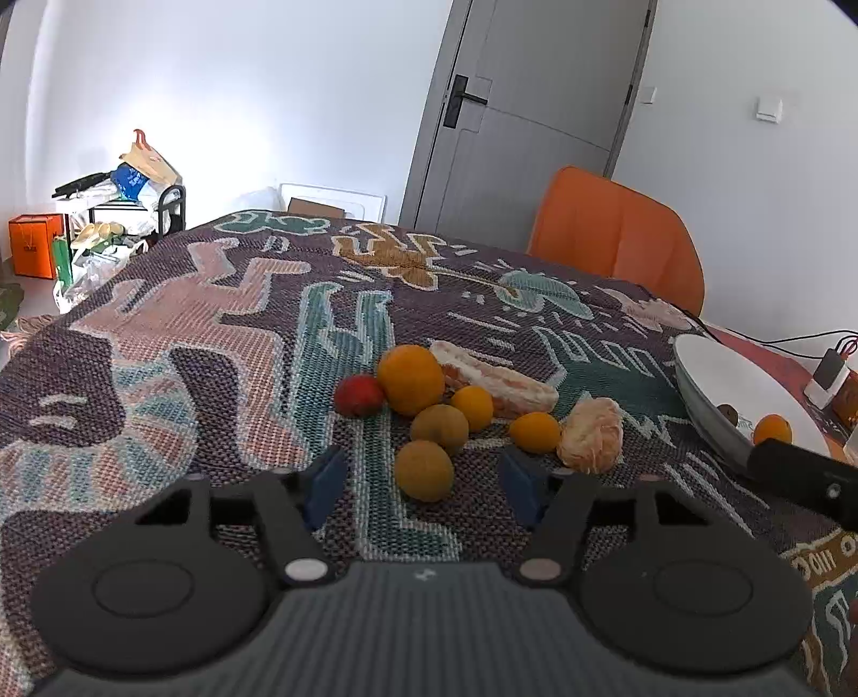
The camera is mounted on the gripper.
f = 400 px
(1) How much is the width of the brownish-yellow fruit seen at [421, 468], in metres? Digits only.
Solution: 0.024
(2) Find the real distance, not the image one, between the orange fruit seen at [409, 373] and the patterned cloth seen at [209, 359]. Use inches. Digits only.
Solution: 4.5
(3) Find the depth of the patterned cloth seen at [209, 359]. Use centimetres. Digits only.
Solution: 20.3
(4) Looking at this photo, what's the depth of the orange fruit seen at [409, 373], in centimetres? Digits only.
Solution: 19.7
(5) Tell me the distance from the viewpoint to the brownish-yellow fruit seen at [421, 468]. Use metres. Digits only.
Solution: 0.157
